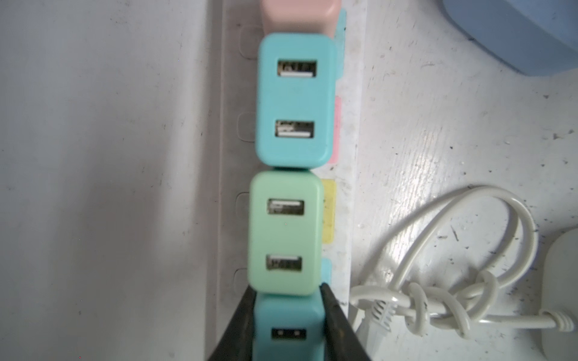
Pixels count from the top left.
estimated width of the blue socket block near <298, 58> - 2.5 cm
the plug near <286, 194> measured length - 4.0 cm
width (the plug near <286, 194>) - 2.5 cm
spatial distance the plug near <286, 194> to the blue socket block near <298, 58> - 4.1 cm
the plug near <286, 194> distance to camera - 6.8 cm
